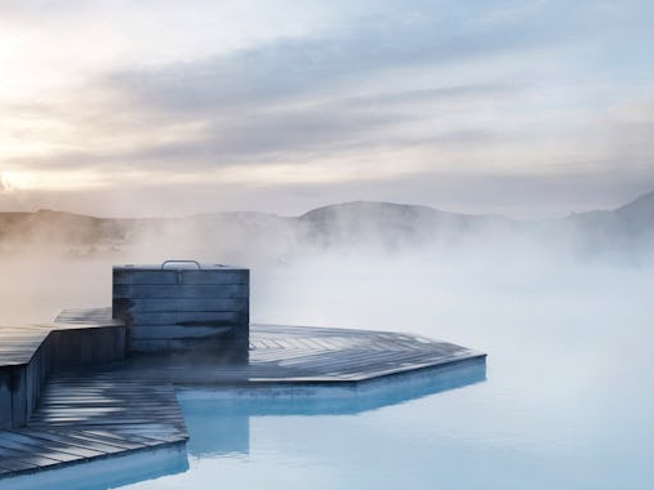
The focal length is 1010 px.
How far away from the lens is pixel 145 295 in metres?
12.6

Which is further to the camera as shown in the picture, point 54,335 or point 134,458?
point 54,335

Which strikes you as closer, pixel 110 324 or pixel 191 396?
pixel 191 396

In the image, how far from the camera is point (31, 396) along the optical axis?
336 inches

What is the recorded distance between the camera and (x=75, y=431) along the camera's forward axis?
8.04 meters

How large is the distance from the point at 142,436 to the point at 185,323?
4789mm

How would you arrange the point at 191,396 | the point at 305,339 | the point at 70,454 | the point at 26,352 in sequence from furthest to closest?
1. the point at 305,339
2. the point at 191,396
3. the point at 26,352
4. the point at 70,454

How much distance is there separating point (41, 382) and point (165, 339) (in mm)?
3069

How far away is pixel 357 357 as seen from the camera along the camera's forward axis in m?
13.2

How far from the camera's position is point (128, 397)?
9649 millimetres

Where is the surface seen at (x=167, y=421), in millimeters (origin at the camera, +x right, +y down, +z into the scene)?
(-1388, 1537, 8718)

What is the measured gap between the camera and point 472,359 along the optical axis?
13.9m

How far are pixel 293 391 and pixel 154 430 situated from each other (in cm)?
279

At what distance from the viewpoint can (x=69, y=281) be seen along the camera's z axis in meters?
69.7

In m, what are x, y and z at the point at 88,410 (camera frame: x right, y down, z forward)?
(-2.14, 1.50, 8.92)

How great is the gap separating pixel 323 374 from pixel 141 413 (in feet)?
9.97

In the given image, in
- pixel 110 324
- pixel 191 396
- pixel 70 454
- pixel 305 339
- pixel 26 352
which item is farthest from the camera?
pixel 305 339

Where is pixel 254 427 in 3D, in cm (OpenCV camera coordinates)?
(-71, 181, 1000)

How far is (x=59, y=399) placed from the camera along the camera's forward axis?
9.35 m

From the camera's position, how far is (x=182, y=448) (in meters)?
8.05

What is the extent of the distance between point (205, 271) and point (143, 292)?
83 cm

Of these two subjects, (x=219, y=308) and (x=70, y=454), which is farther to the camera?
(x=219, y=308)

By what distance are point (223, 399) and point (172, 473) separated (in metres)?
2.78
